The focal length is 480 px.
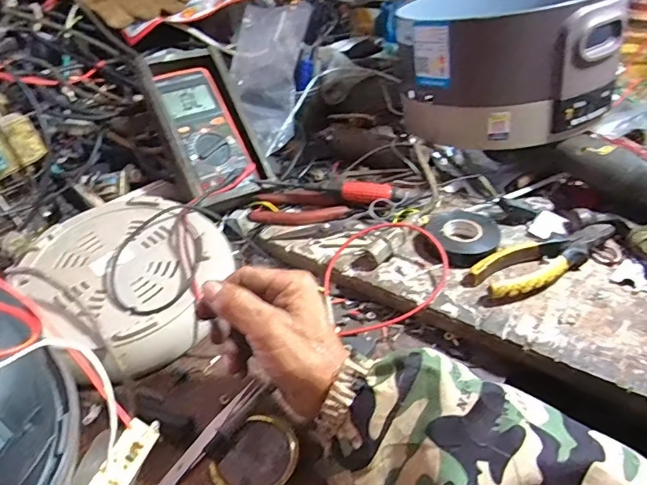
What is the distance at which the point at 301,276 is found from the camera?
0.346 meters

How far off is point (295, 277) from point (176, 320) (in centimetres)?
14.1

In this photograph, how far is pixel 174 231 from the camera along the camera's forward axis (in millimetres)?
503

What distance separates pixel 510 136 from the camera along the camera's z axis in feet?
1.764

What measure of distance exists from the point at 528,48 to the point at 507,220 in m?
0.176

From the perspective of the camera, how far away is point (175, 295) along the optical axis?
0.446 m

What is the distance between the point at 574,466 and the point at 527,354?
0.125 m

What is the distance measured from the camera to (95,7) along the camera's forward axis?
0.712m

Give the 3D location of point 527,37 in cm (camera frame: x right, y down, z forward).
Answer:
(19.4, -19.7, 47.2)

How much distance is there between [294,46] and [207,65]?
149mm

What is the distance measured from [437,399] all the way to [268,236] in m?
0.291

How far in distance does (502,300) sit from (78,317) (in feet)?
1.257

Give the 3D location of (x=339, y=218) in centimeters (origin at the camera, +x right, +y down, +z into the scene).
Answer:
(1.8, -2.7, 55.9)

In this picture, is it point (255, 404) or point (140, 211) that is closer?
point (255, 404)

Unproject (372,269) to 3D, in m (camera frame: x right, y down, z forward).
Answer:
(0.049, 0.027, 0.490)

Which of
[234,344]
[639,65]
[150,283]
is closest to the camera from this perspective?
[234,344]

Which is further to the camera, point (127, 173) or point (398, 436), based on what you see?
point (127, 173)

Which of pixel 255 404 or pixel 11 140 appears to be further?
pixel 11 140

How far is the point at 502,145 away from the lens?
1.817 feet

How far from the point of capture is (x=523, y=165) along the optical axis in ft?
1.887

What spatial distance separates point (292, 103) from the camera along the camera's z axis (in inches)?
25.94

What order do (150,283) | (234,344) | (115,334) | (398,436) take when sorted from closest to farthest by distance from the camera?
(398,436) → (234,344) → (115,334) → (150,283)

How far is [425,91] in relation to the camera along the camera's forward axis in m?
0.556
